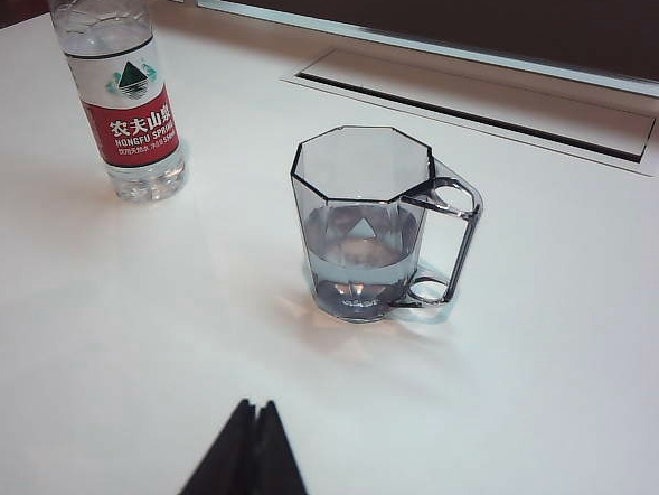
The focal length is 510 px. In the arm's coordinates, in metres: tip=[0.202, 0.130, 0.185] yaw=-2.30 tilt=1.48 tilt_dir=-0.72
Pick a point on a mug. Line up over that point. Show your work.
Mug: at (363, 227)
Going straight down, the gripper lands: below the picture
Gap right in the picture ≈ 0.034 m
Gap up in the picture ≈ 0.160 m
Picture right, in the arm's axes = (cos(yaw), sin(yaw)) = (cos(-2.30), sin(-2.30)) = (-0.666, -0.746)
Picture up, in the arm's axes = (-sin(yaw), cos(yaw)) = (0.746, -0.666)
Move = gap right × picture right + gap up × picture up = 0.034 × (-0.666, -0.746) + 0.160 × (0.746, -0.666) = (0.097, -0.132) m
Goal = tip + move = (0.202, 0.130) + (0.097, -0.132) = (0.299, -0.002) m
Length of the move = √(0.097² + (-0.132)²) = 0.164 m
Lined up before the move (within 0.02 m)? 0.164 ≥ 0.02, so no
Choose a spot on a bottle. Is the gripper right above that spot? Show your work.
Bottle: at (128, 92)
Going straight down, the gripper lands: below the picture
Gap right in the picture ≈ -0.130 m
Gap up in the picture ≈ 0.299 m
Picture right, in the arm's axes = (cos(yaw), sin(yaw)) = (cos(-2.30), sin(-2.30)) = (-0.666, -0.746)
Picture up, in the arm's axes = (-sin(yaw), cos(yaw)) = (0.746, -0.666)
Move = gap right × picture right + gap up × picture up = -0.130 × (-0.666, -0.746) + 0.299 × (0.746, -0.666) = (0.310, -0.102) m
Goal = tip + move = (0.202, 0.130) + (0.310, -0.102) = (0.512, 0.028) m
Length of the move = √(0.310² + (-0.102)²) = 0.326 m
Lined up (within 0.02 m)? 0.326 ≥ 0.02, so no
